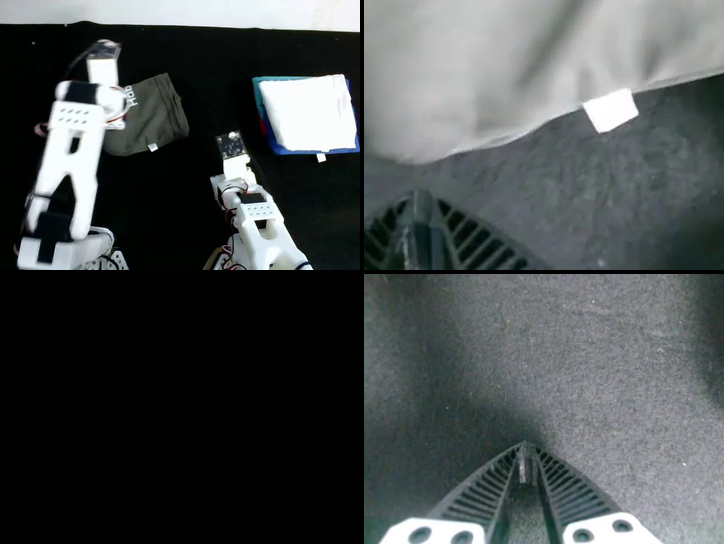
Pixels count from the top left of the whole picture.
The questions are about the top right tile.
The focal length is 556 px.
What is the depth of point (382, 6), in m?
0.218
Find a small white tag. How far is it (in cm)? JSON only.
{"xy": [609, 109], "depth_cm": 22.2}
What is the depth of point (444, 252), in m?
0.117
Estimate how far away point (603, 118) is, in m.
0.223
